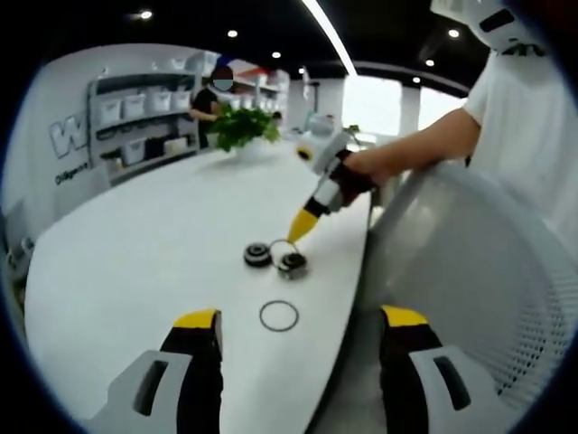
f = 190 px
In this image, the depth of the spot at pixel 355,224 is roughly 0.39 meters.
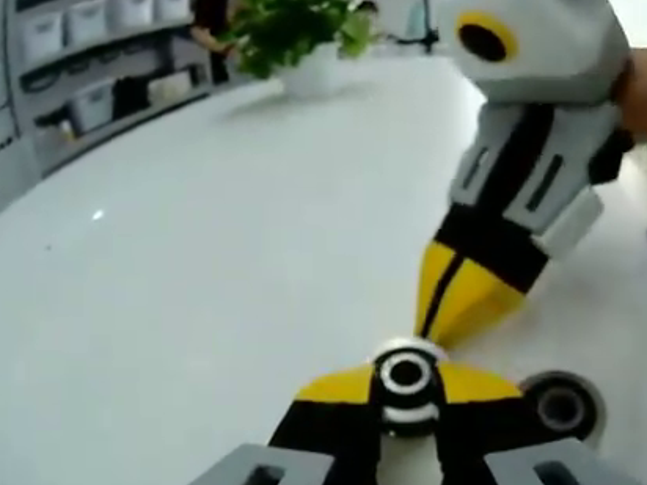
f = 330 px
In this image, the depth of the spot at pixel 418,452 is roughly 0.11 meters.
